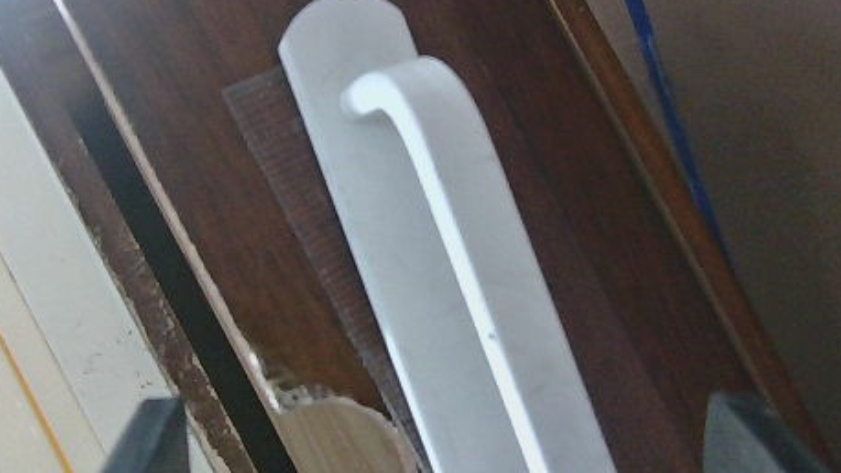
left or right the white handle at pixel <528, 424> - right
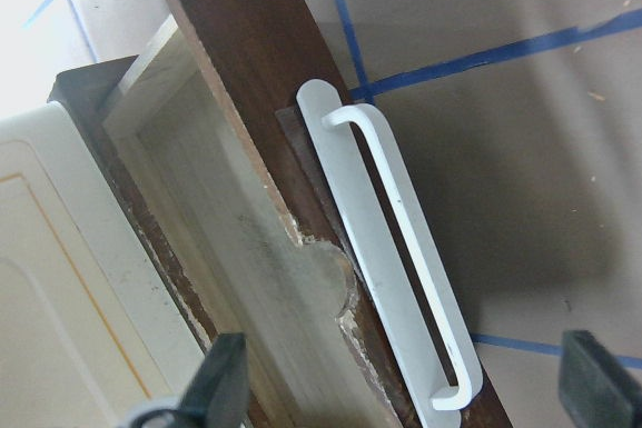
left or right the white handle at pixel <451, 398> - right
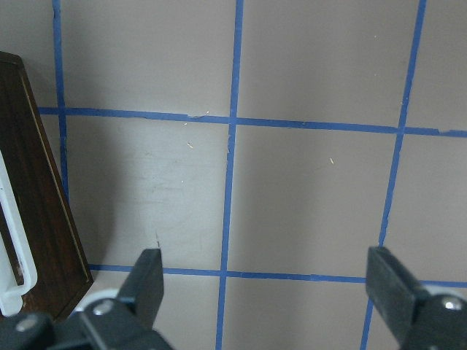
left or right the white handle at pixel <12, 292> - left
